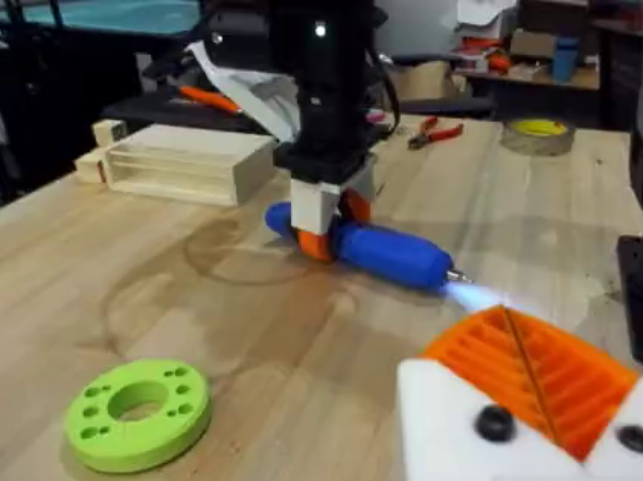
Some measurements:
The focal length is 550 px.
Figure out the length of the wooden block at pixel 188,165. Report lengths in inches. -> 8.1 inches
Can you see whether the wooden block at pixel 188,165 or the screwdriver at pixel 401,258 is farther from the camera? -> the wooden block
